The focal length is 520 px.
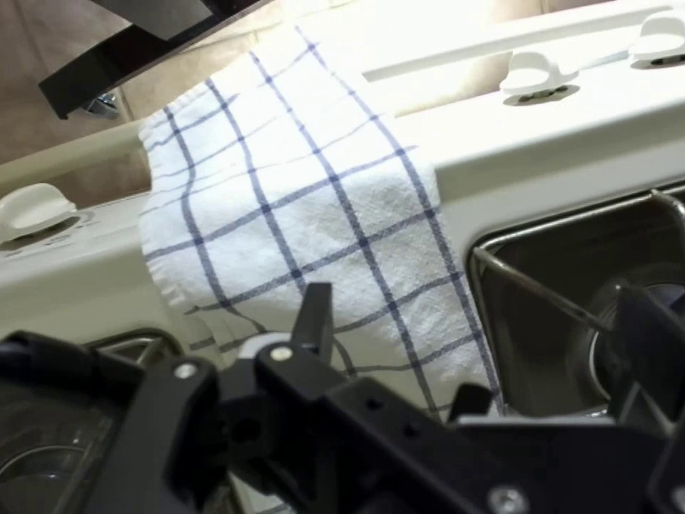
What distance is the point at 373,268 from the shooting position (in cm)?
27.8

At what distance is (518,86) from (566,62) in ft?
0.100

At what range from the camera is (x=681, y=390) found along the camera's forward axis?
12.1 centimetres

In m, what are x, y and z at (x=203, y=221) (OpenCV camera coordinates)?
(-0.072, -0.018, 0.280)

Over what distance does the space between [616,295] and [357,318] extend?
16.4cm

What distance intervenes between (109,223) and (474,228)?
219mm

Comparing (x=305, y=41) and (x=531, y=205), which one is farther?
(x=305, y=41)

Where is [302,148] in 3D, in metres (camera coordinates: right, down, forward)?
(-0.024, -0.065, 0.315)

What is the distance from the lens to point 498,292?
0.303 meters

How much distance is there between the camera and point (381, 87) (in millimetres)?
386

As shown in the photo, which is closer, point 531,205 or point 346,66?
point 531,205

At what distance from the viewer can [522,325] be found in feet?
1.025

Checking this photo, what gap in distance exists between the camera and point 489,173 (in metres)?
0.278

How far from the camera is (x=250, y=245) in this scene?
0.899 ft

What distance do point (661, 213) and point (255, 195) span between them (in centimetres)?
22.9

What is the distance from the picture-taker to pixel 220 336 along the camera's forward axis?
0.971 feet

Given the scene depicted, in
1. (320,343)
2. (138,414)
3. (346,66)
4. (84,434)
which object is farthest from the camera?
(346,66)

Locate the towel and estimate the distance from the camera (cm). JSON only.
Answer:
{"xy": [362, 235], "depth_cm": 27.5}
